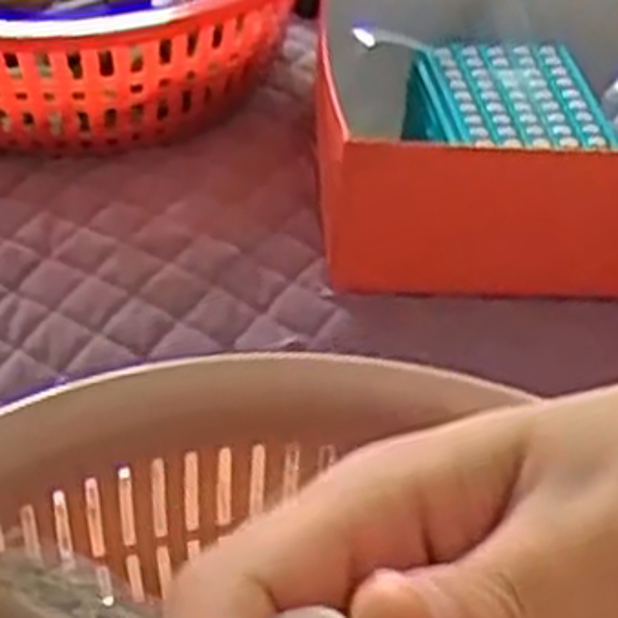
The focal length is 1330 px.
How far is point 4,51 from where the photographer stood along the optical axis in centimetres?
70.4

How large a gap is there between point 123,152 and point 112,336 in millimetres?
152

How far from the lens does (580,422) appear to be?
21.1cm

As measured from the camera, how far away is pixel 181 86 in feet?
2.534

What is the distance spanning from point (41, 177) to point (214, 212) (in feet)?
0.351

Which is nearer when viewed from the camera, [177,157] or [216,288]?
[216,288]

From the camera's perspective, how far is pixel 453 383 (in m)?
0.387

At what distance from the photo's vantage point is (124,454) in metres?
0.364

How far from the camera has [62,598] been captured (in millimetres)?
343

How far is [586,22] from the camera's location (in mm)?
810

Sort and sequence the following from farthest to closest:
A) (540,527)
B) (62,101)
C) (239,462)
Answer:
(62,101), (239,462), (540,527)

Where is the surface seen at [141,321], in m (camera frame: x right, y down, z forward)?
(-0.088, 0.007, 0.690)

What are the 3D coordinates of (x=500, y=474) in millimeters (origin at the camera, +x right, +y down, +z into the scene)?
(29, 25, 200)

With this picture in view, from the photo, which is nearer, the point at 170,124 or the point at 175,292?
the point at 175,292

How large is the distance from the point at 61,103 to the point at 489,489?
59.4 centimetres

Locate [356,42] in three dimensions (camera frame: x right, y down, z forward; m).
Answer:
(0.026, -0.146, 0.738)

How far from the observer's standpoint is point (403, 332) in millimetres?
721

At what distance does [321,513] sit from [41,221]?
22.64 inches

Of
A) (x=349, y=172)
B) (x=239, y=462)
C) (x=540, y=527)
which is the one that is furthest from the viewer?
(x=349, y=172)

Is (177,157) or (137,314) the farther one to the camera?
(177,157)

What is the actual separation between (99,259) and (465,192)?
204 mm

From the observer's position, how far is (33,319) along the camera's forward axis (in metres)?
0.695
